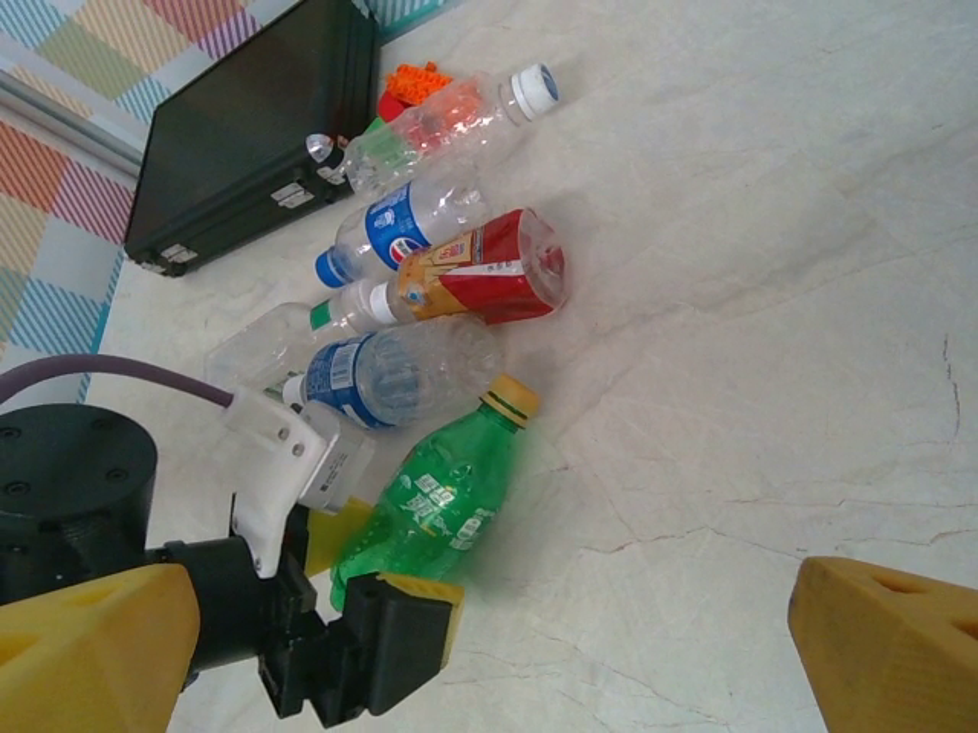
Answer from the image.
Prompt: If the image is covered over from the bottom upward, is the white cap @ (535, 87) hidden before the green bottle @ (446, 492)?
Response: No

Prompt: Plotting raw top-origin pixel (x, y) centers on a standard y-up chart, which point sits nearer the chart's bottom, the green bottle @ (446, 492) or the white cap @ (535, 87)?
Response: The white cap

